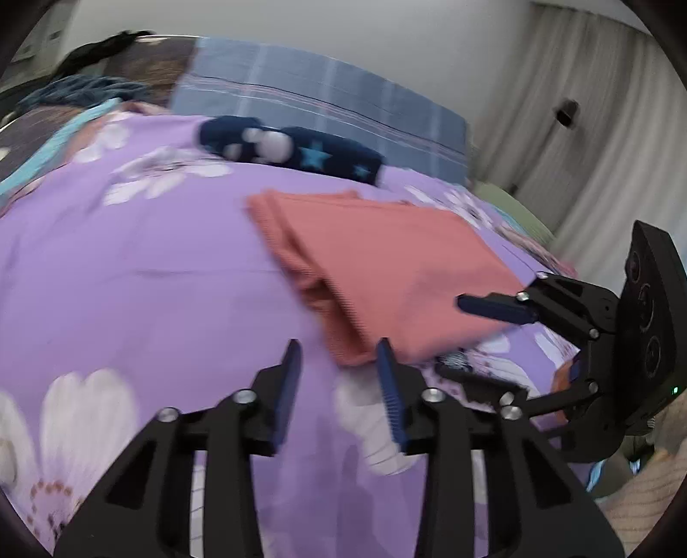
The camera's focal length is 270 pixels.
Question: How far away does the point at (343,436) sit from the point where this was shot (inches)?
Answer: approximately 5.2 in

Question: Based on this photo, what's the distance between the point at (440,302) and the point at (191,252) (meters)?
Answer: approximately 0.239 m

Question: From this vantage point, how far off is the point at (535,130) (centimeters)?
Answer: approximately 111.9 cm

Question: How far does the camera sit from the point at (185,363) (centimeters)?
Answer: approximately 13.3 cm

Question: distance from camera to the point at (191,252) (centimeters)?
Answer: approximately 20.2 cm

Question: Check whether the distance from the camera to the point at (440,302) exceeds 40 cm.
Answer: no

